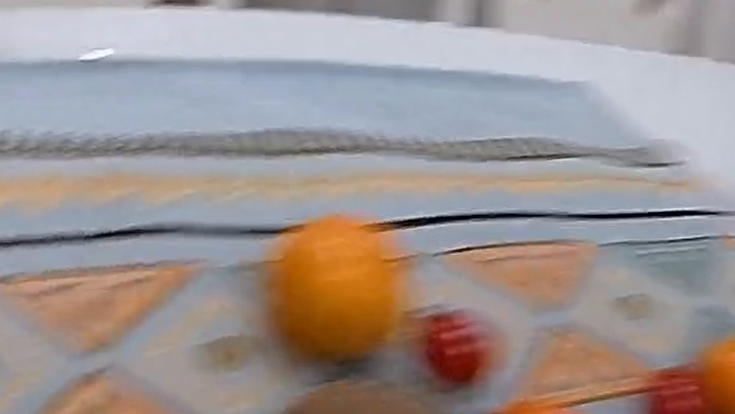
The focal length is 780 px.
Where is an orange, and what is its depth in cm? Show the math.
Pixel: (333, 273)
Edge pixels: (334, 216), (334, 360)
Size in the image = 360 - 216 = 144 px
True size ≈ 5.3 cm
Distance from the camera = focal length · true size / size in the image = 780 · 5.3 / 144 = 28.7 cm
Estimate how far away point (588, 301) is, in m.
0.364
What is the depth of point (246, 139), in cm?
39.7
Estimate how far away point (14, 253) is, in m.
0.293
